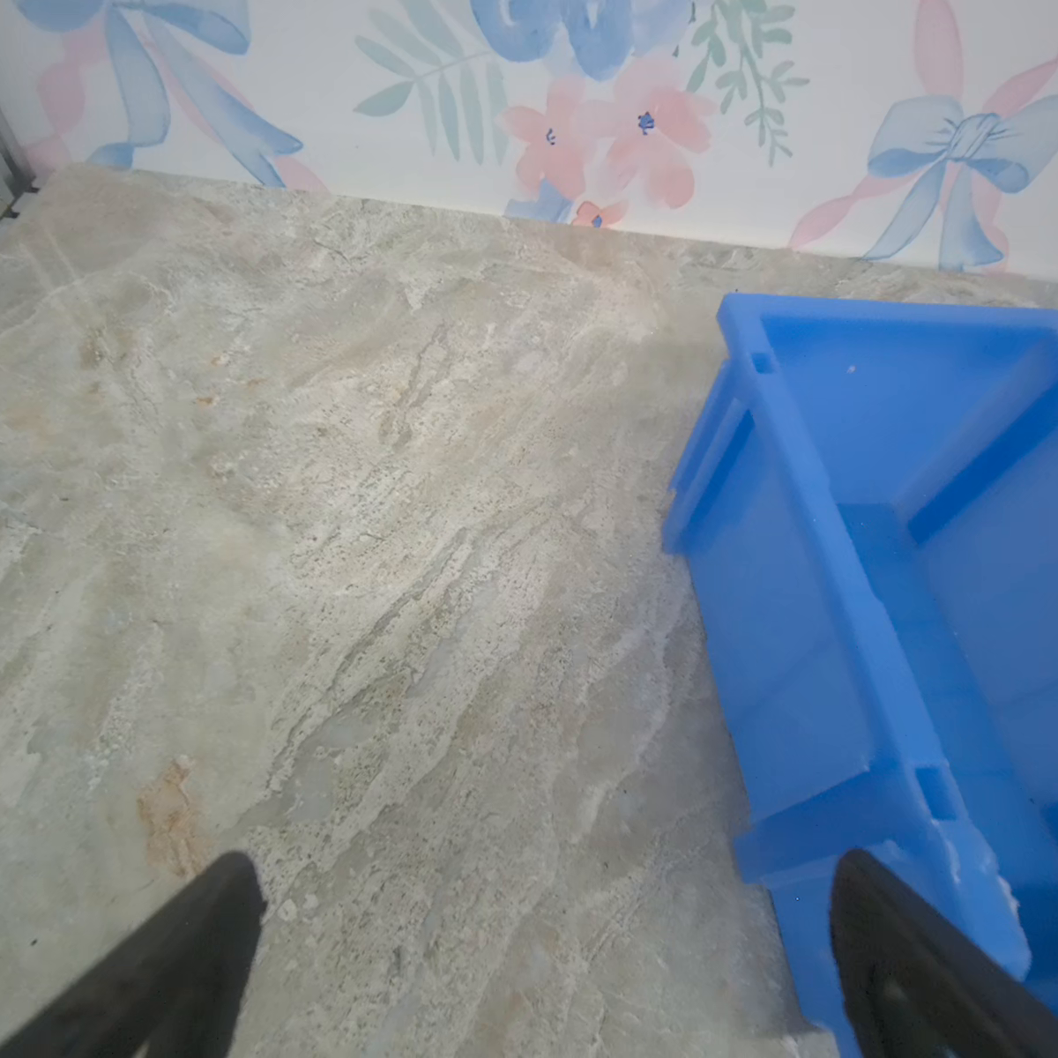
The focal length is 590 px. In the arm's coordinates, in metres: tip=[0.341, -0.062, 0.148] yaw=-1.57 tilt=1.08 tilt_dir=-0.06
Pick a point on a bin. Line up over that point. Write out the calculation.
Bin: at (1038, 696)
Where the gripper would land: (498, 943)
Offset right in the picture ≈ 0.225 m
Offset up in the picture ≈ 0.081 m
Picture right, in the arm's axes = (cos(yaw), sin(yaw)) = (cos(-1.57), sin(-1.57)) = (0.001, -1.000)
Picture up, in the arm's axes = (-sin(yaw), cos(yaw)) = (1.000, 0.001)
Move = offset right × picture right + offset up × picture up = 0.225 × (0.001, -1.000) + 0.081 × (1.000, 0.001) = (0.081, -0.225) m
Goal = tip + move = (0.341, -0.062) + (0.081, -0.225) = (0.422, -0.287) m
Length of the move = √(0.081² + (-0.225)²) = 0.239 m
Lined up before moving (within 0.02 m)? 0.239 ≥ 0.02, so no
